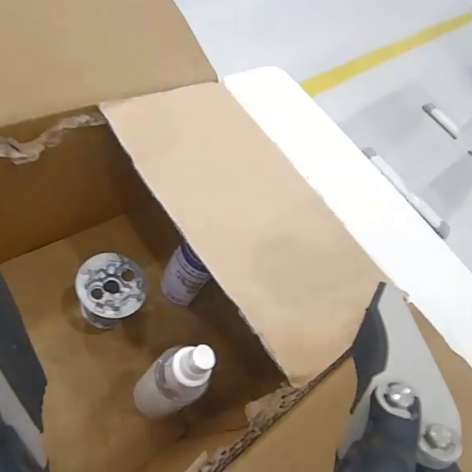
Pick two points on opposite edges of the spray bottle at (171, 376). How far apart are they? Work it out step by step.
Real span ≈ 3.9 cm
Endpoints: (155, 360), (196, 401)
Span in the image = √((196 - 155)² + (401 - 360)²) = 58 px
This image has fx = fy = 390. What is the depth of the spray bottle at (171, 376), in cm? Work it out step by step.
Distance = focal length · real span / span in the image = 390 · 3.9 / 58 = 26.2 cm
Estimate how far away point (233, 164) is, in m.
0.288
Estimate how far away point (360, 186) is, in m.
0.584
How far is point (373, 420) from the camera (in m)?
0.079
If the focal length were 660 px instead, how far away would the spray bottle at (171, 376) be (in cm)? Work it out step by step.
Distance = focal length · real span / span in the image = 660 · 3.9 / 58 = 44.4 cm
